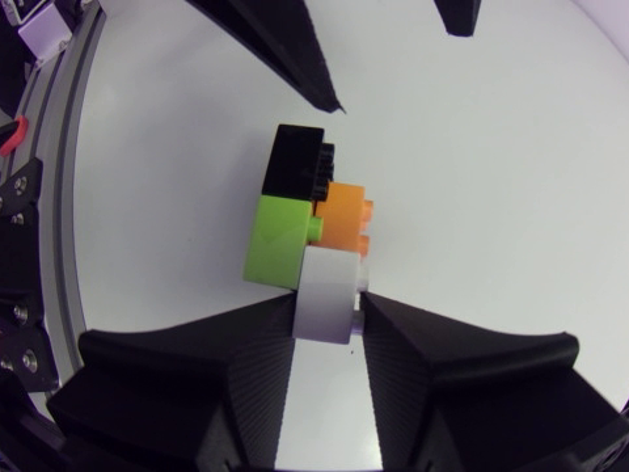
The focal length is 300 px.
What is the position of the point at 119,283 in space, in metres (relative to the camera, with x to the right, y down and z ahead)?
(-0.127, 0.032, 0.163)

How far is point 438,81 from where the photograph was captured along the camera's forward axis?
200mm

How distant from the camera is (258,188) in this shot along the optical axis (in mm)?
178

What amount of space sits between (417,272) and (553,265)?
0.357ft

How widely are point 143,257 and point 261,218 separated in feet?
0.34

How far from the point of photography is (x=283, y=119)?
190 mm

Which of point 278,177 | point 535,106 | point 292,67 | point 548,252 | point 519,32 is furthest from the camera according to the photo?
point 519,32

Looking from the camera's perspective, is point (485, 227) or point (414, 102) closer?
point (485, 227)

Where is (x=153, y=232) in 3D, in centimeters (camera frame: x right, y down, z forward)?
(-10.2, -0.1, 17.1)

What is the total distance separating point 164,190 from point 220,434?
0.17m

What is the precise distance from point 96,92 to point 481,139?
1.130 ft

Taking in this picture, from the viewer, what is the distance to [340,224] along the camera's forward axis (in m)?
0.12

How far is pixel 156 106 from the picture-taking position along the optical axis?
19.8 cm

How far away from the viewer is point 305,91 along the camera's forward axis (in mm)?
65

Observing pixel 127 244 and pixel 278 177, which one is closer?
pixel 278 177

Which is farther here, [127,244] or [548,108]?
[548,108]

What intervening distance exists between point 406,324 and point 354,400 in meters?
0.10

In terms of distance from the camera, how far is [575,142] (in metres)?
0.19

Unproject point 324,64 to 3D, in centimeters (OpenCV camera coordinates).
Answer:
(0.2, -3.9, 6.0)

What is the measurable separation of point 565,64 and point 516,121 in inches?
6.99

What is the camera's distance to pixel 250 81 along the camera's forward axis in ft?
0.66

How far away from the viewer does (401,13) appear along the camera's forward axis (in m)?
0.23

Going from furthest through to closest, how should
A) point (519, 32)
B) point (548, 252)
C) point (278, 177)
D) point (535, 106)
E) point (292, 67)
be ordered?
point (519, 32)
point (535, 106)
point (548, 252)
point (278, 177)
point (292, 67)
